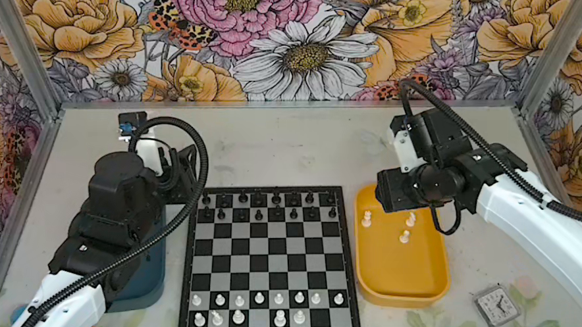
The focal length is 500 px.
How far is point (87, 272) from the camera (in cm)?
54.6
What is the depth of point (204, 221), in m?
1.00
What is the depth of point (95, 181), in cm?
56.5
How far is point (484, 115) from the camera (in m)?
1.24
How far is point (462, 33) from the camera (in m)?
1.12
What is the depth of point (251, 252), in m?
0.96
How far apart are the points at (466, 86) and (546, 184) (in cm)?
30.2
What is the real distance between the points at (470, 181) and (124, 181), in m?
0.40
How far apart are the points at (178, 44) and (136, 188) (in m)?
0.62
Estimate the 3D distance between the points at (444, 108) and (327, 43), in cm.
58.9
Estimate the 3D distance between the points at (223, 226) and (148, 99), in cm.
46.3
